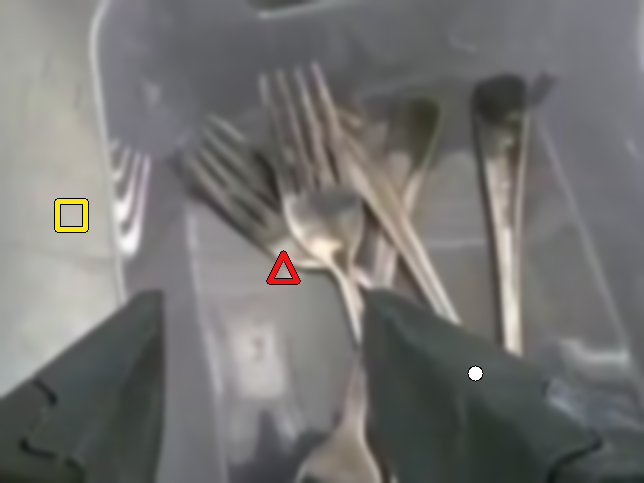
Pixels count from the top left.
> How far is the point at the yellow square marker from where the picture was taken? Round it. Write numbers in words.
Twenty-three centimetres.
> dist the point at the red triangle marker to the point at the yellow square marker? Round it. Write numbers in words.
Eight centimetres.
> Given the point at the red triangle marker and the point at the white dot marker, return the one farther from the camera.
The point at the red triangle marker.
